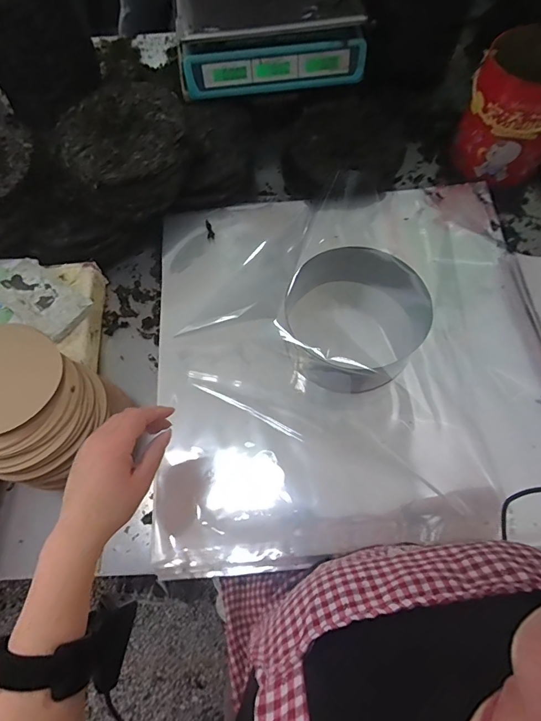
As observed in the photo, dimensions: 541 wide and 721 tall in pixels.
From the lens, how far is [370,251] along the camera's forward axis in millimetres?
581

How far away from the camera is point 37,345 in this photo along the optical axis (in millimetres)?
504

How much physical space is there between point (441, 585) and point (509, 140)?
75.7 centimetres

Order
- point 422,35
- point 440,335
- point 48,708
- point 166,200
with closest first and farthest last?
point 48,708
point 440,335
point 166,200
point 422,35

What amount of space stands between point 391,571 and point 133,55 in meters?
1.165

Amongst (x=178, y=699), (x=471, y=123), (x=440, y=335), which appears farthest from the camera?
(x=178, y=699)

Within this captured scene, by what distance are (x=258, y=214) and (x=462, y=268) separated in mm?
362

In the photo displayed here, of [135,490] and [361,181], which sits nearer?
[135,490]

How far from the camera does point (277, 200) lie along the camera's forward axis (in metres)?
0.764

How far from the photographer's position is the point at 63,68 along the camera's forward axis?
80.3 centimetres

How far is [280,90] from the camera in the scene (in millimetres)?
767

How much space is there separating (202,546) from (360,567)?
10.74 inches

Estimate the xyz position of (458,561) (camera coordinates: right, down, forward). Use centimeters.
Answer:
(12.9, 13.7, 27.3)

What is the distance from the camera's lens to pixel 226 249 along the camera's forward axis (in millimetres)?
697

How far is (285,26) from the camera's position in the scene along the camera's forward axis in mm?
703

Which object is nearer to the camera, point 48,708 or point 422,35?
point 48,708

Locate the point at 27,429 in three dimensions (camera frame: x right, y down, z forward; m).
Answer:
(-0.280, 0.080, 0.461)

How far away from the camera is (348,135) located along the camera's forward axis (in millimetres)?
708

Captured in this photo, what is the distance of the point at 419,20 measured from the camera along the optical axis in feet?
2.731

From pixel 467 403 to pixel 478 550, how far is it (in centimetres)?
30.9

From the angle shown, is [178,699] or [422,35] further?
[178,699]

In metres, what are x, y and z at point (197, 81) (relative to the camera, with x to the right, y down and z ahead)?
(-0.135, -0.513, 0.733)

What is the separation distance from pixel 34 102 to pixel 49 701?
98.0 cm
